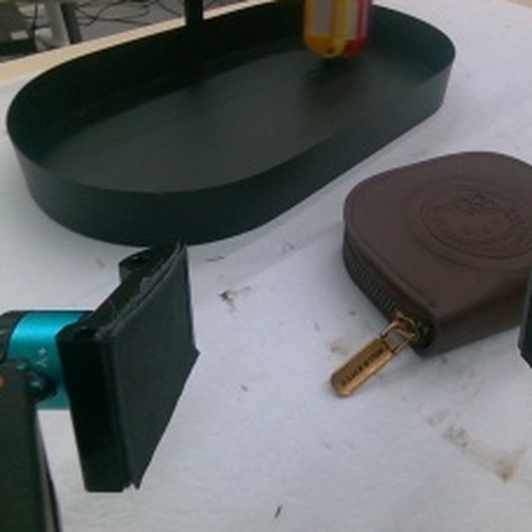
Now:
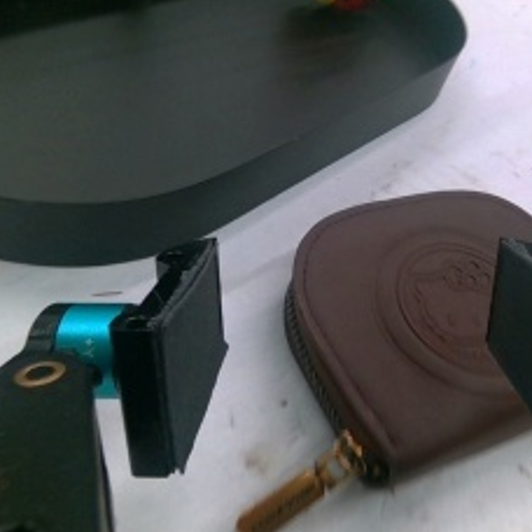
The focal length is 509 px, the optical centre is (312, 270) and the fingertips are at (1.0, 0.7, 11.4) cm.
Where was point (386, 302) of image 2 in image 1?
[414, 224]
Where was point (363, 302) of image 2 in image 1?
[396, 226]
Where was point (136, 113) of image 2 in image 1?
[209, 148]
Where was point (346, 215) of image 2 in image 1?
[376, 179]
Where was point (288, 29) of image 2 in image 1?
[307, 78]
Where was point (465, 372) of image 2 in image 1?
[483, 258]
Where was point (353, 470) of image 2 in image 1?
[409, 336]
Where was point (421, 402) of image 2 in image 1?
[450, 280]
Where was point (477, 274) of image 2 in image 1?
[483, 202]
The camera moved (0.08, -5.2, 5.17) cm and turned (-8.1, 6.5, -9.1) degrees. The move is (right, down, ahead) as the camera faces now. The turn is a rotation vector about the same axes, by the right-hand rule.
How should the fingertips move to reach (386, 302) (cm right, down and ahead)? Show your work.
Match in image 1: (414, 224)
Lens distortion: small
With the camera's turn undone = (414, 224) rotated by (8.1, -6.5, 9.1) degrees = (368, 164)
Disparity in y = 164 - 302 = -138 px
Pixels from centre = 164 - 270 = -106 px
Depth = (focal length * move down - pixels from centre * move ahead) / disparity = (509 * (-5.2) - (-106) * 5.17) / (-138) = (-2646.8 - (-548.02)) / (-138) = -2098.78 / (-138) = 15.2 cm
Right of the camera = (x - centre x) * depth / focal length = (386 - 312) * 15.2 / 509 = 2.2 cm
Down from the camera = (y - centre y) * depth / focal length = (302 - 270) * 15.2 / 509 = 1.0 cm
Offset = (right, down, depth) - fingertips = (2.2, 1.0, 15.2) - (1.0, 0.7, 11.4) = (1.2, 0.3, 3.8) cm
Is that point where the fingertips would close? no
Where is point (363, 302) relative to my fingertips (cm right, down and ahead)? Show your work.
Match in image 1: (396, 226)
Lens distortion: small
With the camera's turn undone = (396, 226) rotated by (8.1, -6.5, 9.1) degrees = (350, 163)
Disparity in y = 163 - 302 = -139 px
Pixels from centre = 163 - 270 = -107 px
Depth = (focal length * move down - pixels from centre * move ahead) / disparity = (509 * (-5.2) - (-107) * 5.17) / (-139) = (-2646.8 - (-553.19)) / (-139) = -2093.61 / (-139) = 15.1 cm
Right of the camera = (x - centre x) * depth / focal length = (363 - 312) * 15.1 / 509 = 1.5 cm
Down from the camera = (y - centre y) * depth / focal length = (302 - 270) * 15.1 / 509 = 0.9 cm
Offset = (right, down, depth) - fingertips = (1.5, 0.9, 15.1) - (1.0, 0.7, 11.4) = (0.5, 0.2, 3.7) cm
Is that point where the fingertips would close? no
